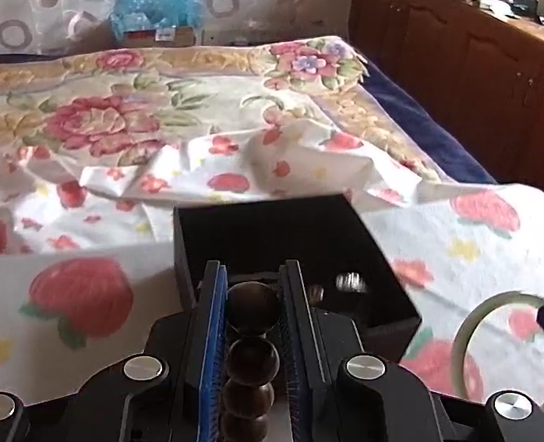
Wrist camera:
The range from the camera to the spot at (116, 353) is 292 mm.
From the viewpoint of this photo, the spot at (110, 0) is 1814 mm away.
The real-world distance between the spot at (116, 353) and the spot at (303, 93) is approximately 1094 mm.
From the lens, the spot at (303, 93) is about 1278 mm away.
